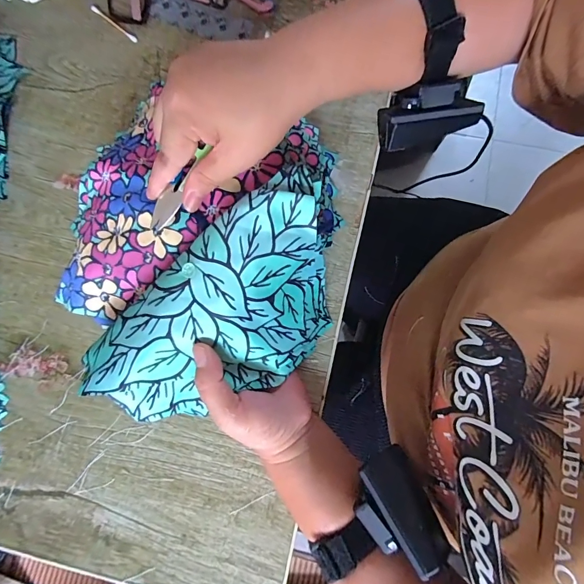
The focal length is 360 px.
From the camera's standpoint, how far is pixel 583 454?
6.44 inches

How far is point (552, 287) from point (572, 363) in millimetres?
39

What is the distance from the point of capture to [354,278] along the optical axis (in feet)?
1.623

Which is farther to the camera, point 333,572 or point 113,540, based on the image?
point 113,540

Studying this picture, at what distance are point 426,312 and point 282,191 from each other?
18.1 cm

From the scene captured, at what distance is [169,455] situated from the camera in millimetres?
309

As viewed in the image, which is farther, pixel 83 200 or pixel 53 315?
pixel 53 315

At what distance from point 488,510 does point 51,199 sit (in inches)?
17.02

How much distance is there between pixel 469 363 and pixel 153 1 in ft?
1.582

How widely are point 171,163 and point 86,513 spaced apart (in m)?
0.293

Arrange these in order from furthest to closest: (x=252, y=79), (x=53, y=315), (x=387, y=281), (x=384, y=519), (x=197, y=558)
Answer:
(x=387, y=281)
(x=53, y=315)
(x=197, y=558)
(x=384, y=519)
(x=252, y=79)

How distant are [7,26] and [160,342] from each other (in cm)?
42.4

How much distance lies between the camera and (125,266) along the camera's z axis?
0.886 ft

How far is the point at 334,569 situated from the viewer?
9.41 inches

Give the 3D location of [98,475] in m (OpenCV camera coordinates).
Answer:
(-0.165, 0.156, 0.306)

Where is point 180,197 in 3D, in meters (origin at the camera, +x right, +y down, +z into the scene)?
(-0.079, -0.067, 0.252)

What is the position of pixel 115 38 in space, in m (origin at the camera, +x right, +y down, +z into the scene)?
(-0.192, -0.276, 0.383)

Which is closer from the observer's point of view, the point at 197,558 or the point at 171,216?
the point at 171,216

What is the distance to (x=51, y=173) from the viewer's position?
1.173 ft

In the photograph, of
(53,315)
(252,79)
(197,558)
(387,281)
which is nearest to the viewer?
(252,79)

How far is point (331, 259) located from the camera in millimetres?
339

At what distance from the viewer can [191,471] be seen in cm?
30.6

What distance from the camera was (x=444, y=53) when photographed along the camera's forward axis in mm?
228
